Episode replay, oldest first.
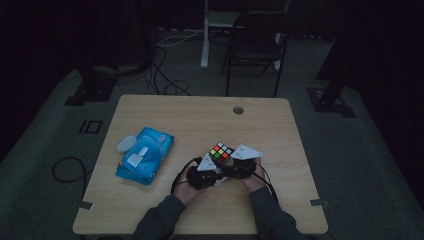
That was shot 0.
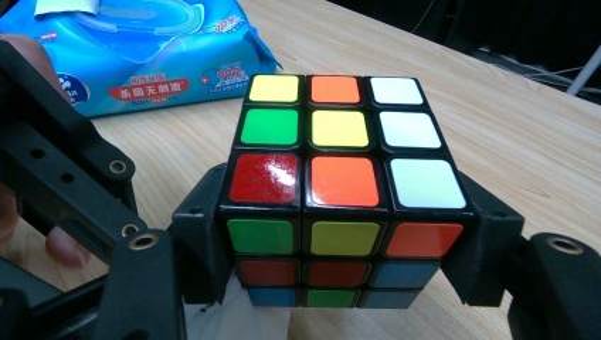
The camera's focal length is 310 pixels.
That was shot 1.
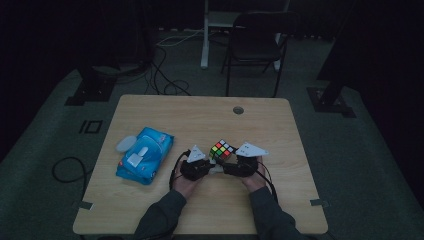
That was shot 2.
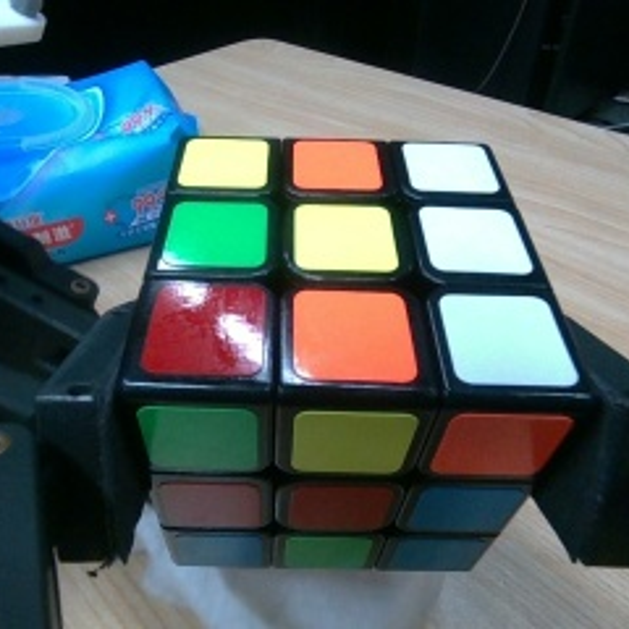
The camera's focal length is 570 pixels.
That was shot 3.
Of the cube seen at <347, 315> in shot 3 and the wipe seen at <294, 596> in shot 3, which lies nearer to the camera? The cube.
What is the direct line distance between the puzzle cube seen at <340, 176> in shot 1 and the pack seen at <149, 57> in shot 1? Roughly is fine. 22 cm.
